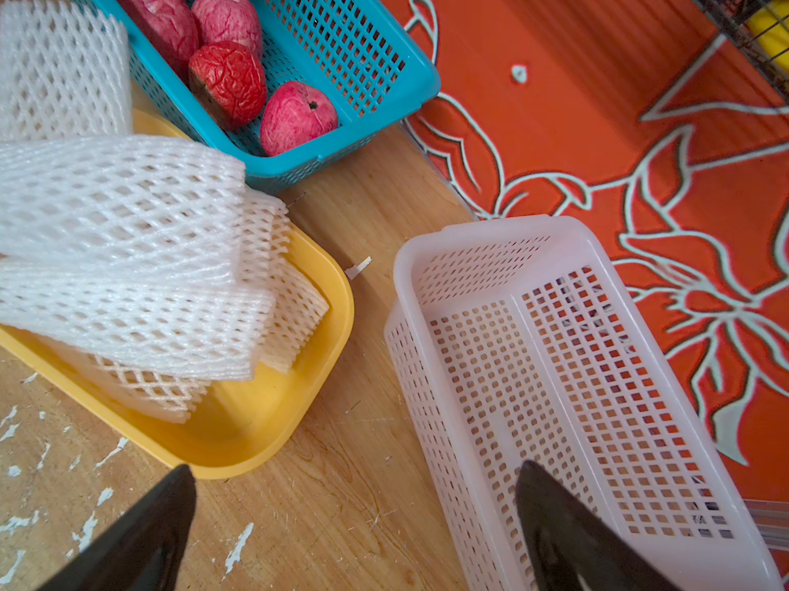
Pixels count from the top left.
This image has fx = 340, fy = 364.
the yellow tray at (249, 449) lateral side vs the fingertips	Left.
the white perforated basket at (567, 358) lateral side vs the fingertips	Right.
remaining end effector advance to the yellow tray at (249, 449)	90 millimeters.
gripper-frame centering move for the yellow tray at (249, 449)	71 millimeters left and 98 millimeters down.
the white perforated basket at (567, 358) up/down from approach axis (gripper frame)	158 millimeters down.
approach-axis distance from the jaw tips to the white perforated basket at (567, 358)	257 millimeters.
